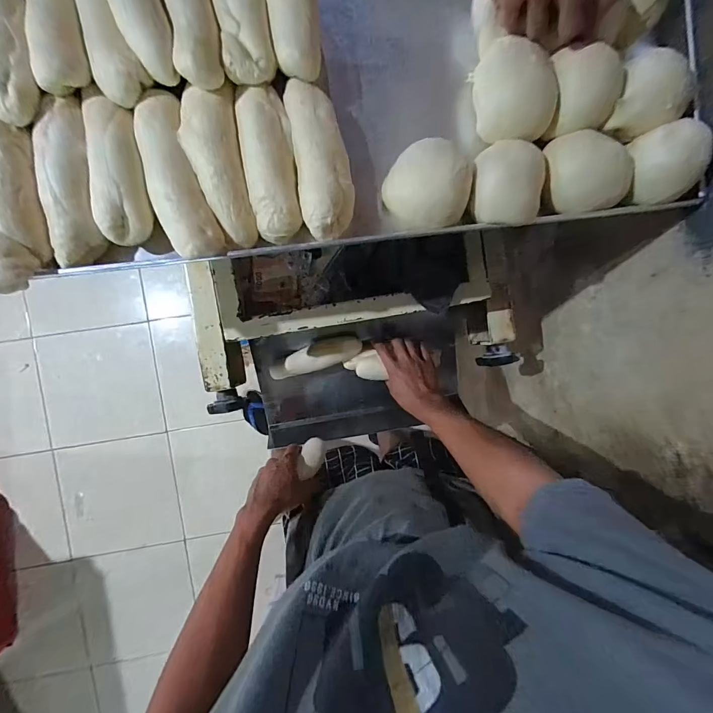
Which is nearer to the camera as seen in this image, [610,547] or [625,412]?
[610,547]

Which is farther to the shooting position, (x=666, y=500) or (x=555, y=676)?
(x=666, y=500)

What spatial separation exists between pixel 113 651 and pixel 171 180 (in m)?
1.752

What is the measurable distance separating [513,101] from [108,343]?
149.0 cm

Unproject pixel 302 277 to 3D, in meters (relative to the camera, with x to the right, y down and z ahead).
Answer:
(-0.081, -0.119, 0.548)

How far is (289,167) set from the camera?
0.340m

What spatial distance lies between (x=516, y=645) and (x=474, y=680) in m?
0.033

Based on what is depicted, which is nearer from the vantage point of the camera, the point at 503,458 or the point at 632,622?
the point at 632,622

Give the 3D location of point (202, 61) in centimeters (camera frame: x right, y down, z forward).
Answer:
(-12.7, -24.5, 30.3)

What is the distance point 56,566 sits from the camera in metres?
1.307

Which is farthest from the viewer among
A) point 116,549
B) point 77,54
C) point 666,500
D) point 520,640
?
point 116,549

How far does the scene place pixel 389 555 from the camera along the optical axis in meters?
0.355

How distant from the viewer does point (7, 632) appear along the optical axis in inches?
50.10

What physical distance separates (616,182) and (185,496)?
150.5 centimetres

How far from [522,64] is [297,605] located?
50.3 cm

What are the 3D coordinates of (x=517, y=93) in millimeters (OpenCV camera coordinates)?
(145, -236, 329)

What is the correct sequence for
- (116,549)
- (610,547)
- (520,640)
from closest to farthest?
(520,640) → (610,547) → (116,549)

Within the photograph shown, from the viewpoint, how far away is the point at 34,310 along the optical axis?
4.220 feet

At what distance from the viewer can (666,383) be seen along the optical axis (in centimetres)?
43.7

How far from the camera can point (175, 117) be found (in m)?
0.330

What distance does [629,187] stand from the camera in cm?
35.5

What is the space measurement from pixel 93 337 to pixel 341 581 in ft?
4.624

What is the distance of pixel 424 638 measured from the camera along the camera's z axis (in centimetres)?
27.1
